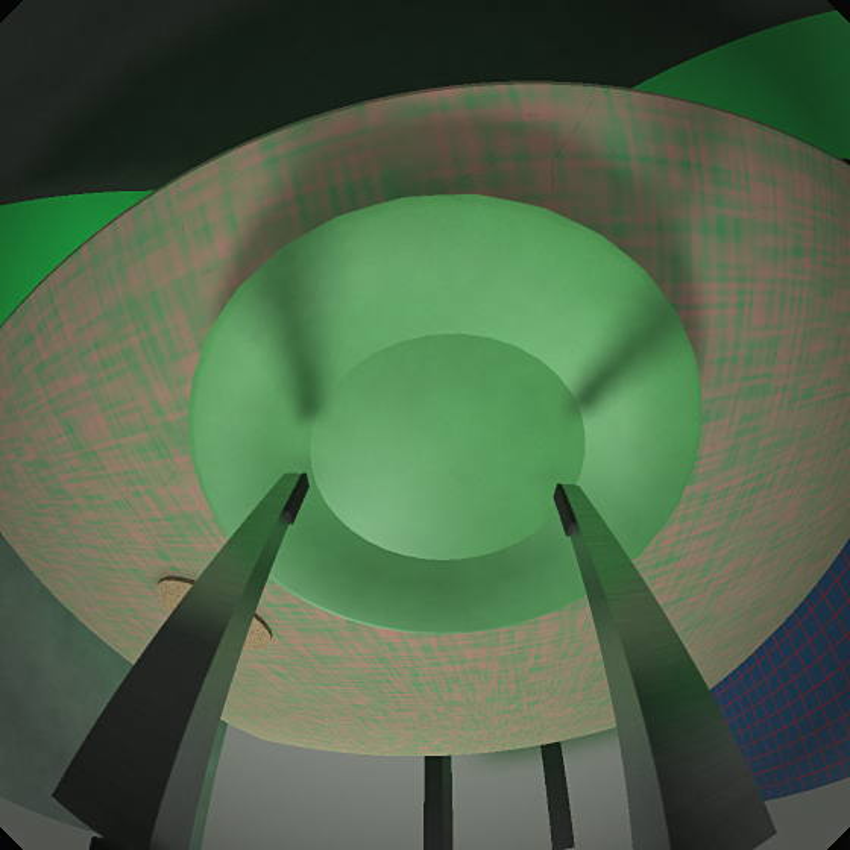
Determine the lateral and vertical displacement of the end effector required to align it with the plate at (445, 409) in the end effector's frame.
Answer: 0.2 inches to the right, then 0.8 inches up
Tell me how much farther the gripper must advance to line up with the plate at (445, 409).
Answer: 0.7 inches
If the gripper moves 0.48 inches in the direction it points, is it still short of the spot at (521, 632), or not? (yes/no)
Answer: yes
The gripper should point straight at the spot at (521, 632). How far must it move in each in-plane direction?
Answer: 2.5 inches to the right, then 6.0 inches down
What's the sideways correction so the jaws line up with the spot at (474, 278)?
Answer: 0.4 inches to the right
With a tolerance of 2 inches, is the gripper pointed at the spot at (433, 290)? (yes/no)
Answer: no
